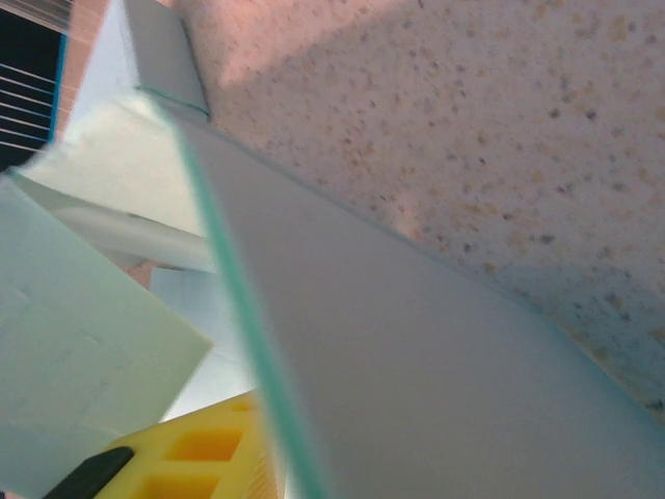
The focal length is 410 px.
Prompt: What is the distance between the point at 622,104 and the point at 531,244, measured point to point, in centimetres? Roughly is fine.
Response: I'd say 4 centimetres.

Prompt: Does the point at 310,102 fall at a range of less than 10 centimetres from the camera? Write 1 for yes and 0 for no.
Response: 0

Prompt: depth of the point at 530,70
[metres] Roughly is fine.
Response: 0.11 metres, roughly.

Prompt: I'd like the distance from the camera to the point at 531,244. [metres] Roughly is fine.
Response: 0.10 metres from the camera.

